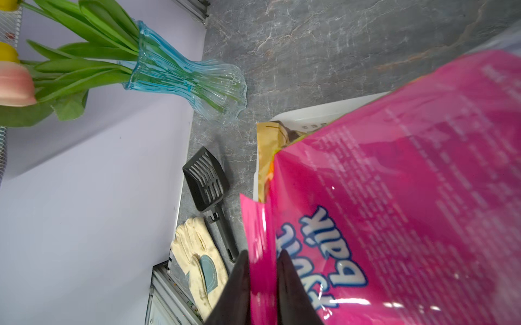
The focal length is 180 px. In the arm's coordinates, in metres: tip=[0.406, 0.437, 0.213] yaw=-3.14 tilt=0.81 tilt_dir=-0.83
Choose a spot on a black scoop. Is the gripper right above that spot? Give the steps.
Black scoop: at (207, 179)
Spot straight below the gripper: (262, 262)
Offset right in the picture ≈ -0.276 m
Offset up in the picture ≈ 0.038 m
Picture right, in the arm's axes = (cos(yaw), sin(yaw)) = (cos(-3.14), sin(-3.14)) = (-1.000, -0.002)
Picture up, in the arm's axes = (-sin(yaw), cos(yaw)) = (0.002, -1.000)
Move = offset right · picture right + offset up · picture up = -0.276 · (-1.000, -0.002) + 0.038 · (0.002, -1.000) = (0.276, -0.037) m
New position = tip + move = (0.406, 0.437) + (0.276, -0.037) = (0.682, 0.400) m
Length of the move = √(0.276² + (-0.037)²) = 0.278 m
Lined up (within 0.02 m)? 0.278 ≥ 0.02, so no
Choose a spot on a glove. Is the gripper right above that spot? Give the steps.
Glove: at (197, 253)
Spot straight below the gripper: (262, 262)
Offset right in the picture ≈ -0.314 m
Offset up in the picture ≈ -0.118 m, after correcting for the viewing angle (in raw pixels, the point is above the landing spot)
Picture right, in the arm's axes = (cos(yaw), sin(yaw)) = (cos(-3.14), sin(-3.14)) = (-1.000, -0.002)
Picture up, in the arm's axes = (-sin(yaw), cos(yaw)) = (0.002, -1.000)
Move = offset right · picture right + offset up · picture up = -0.314 · (-1.000, -0.002) + (-0.118) · (0.002, -1.000) = (0.314, 0.119) m
New position = tip + move = (0.406, 0.437) + (0.314, 0.119) = (0.720, 0.556) m
Length of the move = √(0.314² + 0.119²) = 0.336 m
Lined up (within 0.02 m)? 0.336 ≥ 0.02, so no
